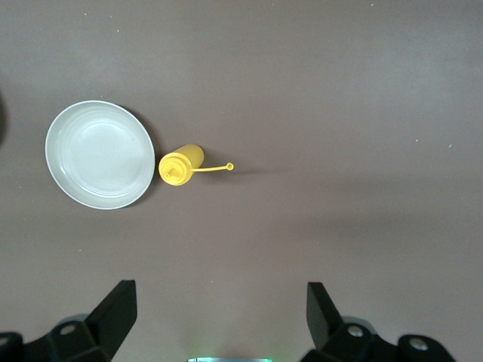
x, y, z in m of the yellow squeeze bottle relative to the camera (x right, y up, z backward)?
(-0.084, 0.024, -0.398)
